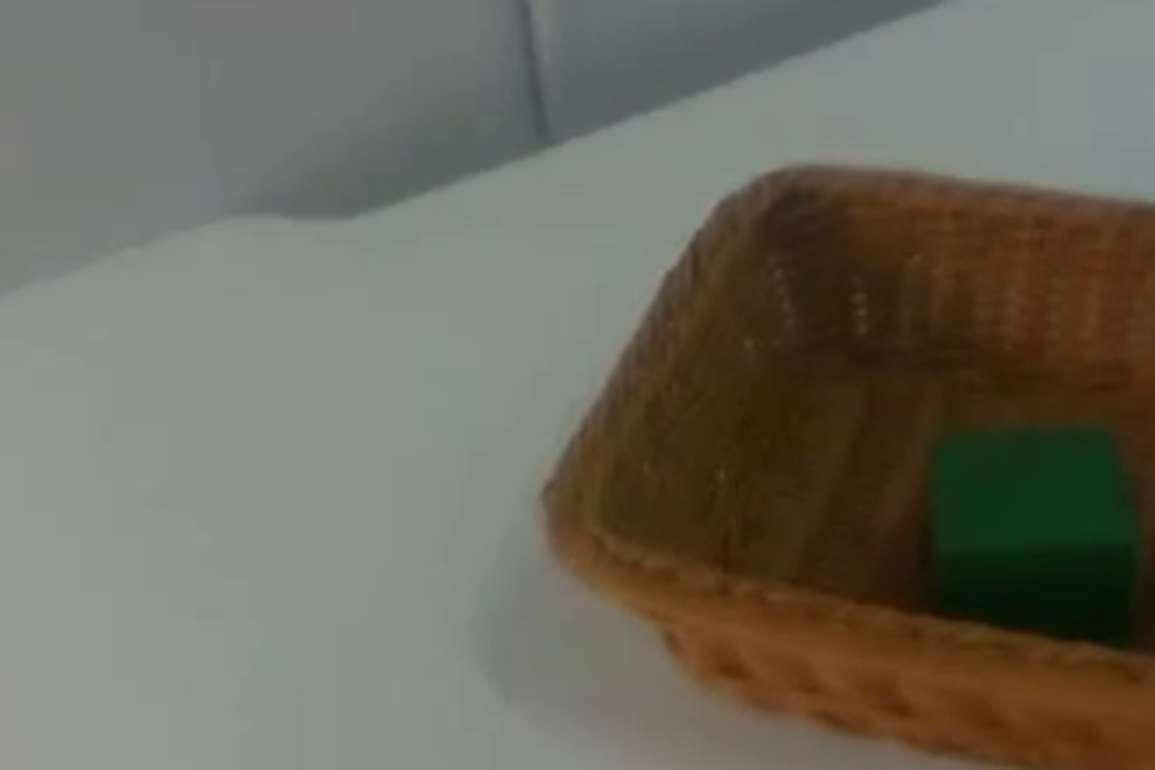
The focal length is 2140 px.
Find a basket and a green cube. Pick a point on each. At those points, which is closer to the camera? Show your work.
Basket: at (848, 316), depth ≈ 67.1 cm
Green cube: at (1034, 537), depth ≈ 54.0 cm
Compare the depths: 54.0 < 67.1
Answer: green cube
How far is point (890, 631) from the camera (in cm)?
51.8
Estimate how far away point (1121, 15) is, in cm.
83.5
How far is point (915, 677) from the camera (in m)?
0.52
